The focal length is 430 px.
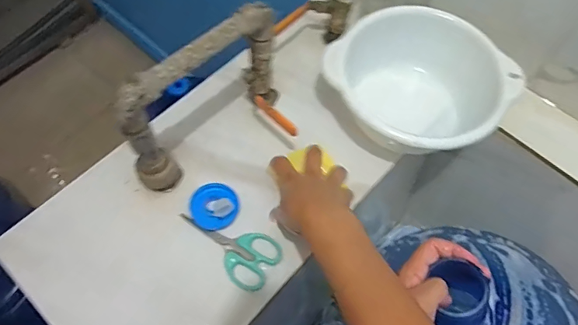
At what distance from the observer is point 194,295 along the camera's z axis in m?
0.468

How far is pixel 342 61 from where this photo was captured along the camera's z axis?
20.77 inches

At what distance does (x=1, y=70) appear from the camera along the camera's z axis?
155.2 cm

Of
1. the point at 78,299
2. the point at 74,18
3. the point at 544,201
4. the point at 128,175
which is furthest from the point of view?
the point at 74,18

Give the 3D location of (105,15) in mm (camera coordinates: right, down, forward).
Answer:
(-723, -580, 1708)

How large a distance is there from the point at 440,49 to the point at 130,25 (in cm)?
150.7

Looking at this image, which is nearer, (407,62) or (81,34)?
(407,62)

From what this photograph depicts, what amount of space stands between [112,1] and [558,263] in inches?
66.09

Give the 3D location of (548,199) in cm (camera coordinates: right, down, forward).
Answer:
(36.0, 5.1, 60.2)

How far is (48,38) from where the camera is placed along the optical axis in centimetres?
162.8

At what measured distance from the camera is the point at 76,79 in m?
1.701

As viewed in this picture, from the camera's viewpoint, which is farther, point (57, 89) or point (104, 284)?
point (57, 89)

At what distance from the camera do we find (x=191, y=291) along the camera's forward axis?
470mm

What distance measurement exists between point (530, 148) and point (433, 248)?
0.299 metres

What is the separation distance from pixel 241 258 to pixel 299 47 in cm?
34.2

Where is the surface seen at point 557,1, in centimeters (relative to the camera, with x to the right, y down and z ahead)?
(31.6, -19.0, 51.1)

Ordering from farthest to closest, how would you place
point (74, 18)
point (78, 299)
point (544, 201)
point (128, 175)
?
1. point (74, 18)
2. point (544, 201)
3. point (128, 175)
4. point (78, 299)

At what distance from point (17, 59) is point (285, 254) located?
61.06 inches

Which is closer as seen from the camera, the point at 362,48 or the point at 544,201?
the point at 362,48

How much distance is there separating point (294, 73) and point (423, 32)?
8.18 inches

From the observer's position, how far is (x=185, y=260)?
48.4cm

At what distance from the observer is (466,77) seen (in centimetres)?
54.5

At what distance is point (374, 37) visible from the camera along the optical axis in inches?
21.36
